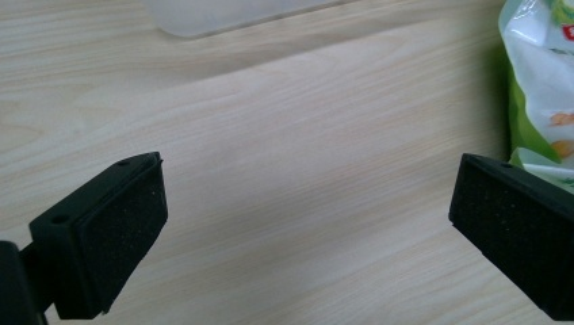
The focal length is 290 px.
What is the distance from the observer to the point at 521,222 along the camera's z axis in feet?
0.234

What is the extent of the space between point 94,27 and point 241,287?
18.5 centimetres

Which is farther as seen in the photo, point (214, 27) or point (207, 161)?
point (214, 27)

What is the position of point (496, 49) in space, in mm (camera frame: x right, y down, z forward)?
(163, -89, 228)

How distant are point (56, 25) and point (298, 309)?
0.740ft

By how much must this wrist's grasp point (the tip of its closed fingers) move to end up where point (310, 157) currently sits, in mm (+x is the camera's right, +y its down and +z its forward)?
(5, -10, 67)

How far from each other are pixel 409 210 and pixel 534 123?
0.269 ft

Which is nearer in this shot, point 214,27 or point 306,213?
point 306,213

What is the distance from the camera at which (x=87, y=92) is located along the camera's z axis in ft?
0.570

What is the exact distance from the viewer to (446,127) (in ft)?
0.656

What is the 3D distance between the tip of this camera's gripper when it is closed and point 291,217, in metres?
0.061

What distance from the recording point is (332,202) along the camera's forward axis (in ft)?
0.572

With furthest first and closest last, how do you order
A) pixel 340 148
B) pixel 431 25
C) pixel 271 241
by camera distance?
pixel 431 25 → pixel 340 148 → pixel 271 241

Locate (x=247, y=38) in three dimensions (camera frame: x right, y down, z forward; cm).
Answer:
(-2.7, -8.4, 19.9)

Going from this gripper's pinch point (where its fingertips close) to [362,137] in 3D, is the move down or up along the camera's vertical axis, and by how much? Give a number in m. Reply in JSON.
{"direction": "up", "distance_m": 0.024}

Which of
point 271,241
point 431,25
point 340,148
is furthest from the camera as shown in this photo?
point 431,25

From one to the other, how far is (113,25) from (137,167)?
0.525ft

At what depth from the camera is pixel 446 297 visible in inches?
6.58

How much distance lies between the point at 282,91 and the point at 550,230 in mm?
153

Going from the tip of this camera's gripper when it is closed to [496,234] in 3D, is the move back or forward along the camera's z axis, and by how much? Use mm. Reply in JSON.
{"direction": "back", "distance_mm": 35}

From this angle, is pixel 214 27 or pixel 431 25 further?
pixel 431 25

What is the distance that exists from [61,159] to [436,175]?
22.3 centimetres

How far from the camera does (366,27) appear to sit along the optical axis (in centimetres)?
21.6

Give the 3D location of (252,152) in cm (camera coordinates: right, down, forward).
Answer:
(-2.1, -0.6, 17.7)

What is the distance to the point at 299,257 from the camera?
6.41 inches

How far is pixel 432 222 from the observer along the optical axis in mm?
179

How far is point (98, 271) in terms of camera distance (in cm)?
6.1
